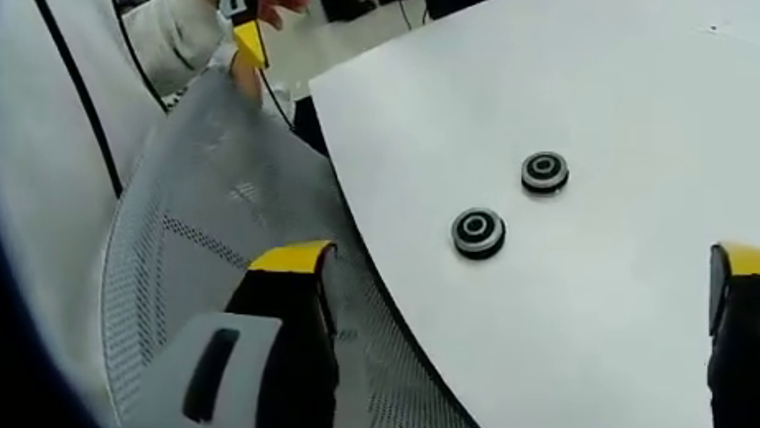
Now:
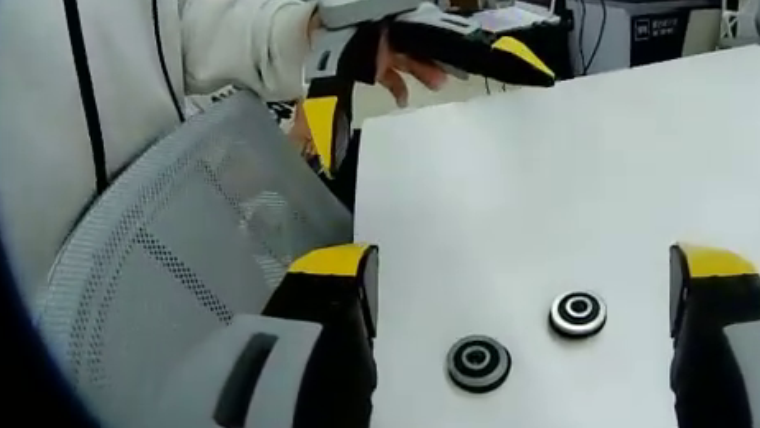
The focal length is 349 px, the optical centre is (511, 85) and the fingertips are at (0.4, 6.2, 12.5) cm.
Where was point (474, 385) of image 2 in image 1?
[478, 250]
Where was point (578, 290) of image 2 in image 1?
[540, 153]
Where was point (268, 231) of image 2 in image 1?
[266, 190]
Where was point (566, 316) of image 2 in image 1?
[535, 174]
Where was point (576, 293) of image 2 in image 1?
[539, 155]
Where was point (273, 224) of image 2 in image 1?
[269, 184]
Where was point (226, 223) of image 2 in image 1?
[230, 193]
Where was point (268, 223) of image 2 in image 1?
[264, 183]
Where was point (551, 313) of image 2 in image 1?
[523, 174]
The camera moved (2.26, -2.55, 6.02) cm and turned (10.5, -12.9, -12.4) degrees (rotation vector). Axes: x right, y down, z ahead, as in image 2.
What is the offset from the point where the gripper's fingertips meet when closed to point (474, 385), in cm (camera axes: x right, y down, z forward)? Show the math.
In image 1: (478, 250)
Lens distortion: too large to triangulate
Depth: about 16.3 cm
Right of the camera: about -2.4 cm
Down from the camera: about 19.4 cm
From the fingertips = (right, down, depth) - fingertips = (-2.4, 19.4, 16.3) - (0.4, 6.2, 12.5) = (-2.8, 13.2, 3.8) cm
Between the fingers? no
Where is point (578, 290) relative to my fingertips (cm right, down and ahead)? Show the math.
In image 1: (540, 153)
Lens distortion: too large to triangulate
Depth: about 23.2 cm
Right of the camera: about 5.1 cm
Down from the camera: about 15.7 cm
From the fingertips = (right, down, depth) - fingertips = (5.1, 15.7, 23.2) - (0.4, 6.2, 12.5) = (4.7, 9.5, 10.7) cm
Between the fingers? no
